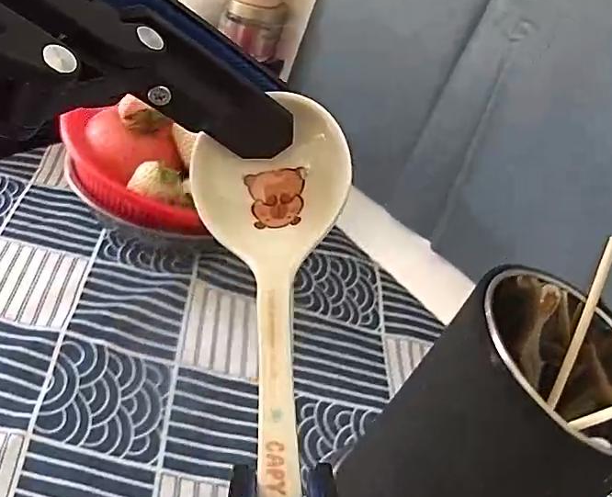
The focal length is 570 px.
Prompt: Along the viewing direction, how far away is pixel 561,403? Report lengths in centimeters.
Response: ~25.5 cm.

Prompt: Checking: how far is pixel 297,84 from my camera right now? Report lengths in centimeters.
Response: ~61.7 cm.

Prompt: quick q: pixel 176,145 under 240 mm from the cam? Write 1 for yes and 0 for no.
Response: 0

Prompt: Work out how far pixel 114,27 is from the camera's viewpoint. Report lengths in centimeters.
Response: ~10.5 cm.

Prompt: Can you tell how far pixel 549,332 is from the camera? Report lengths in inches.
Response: ~10.1 in.

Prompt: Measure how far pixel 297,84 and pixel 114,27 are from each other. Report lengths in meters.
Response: ~0.531 m.

